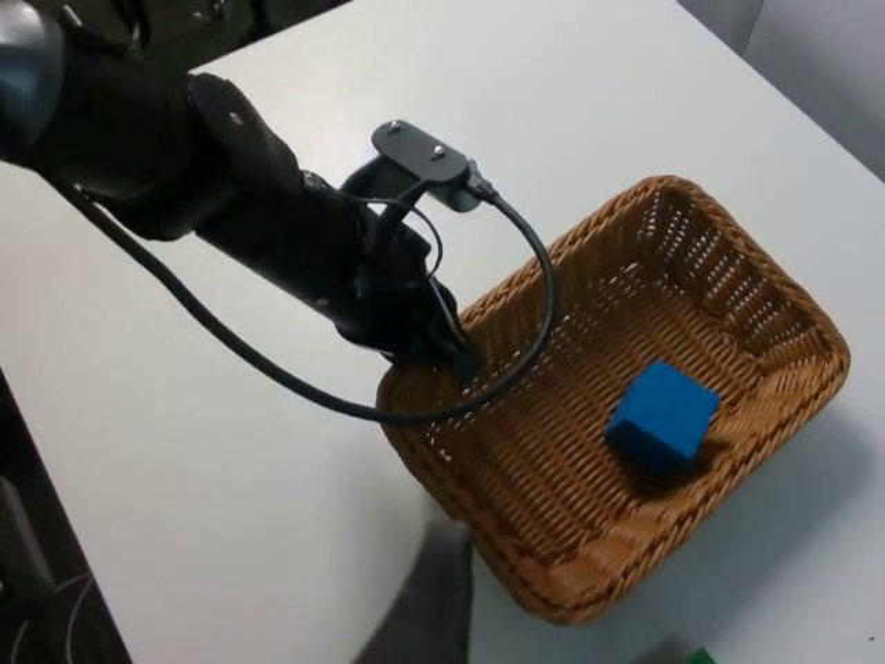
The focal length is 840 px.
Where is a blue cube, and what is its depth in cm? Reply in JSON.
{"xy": [664, 415], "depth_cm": 55.2}
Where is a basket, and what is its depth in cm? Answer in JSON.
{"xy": [775, 275], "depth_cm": 60.4}
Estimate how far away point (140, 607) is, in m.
0.556
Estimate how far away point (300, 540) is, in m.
0.577
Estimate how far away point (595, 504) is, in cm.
58.0
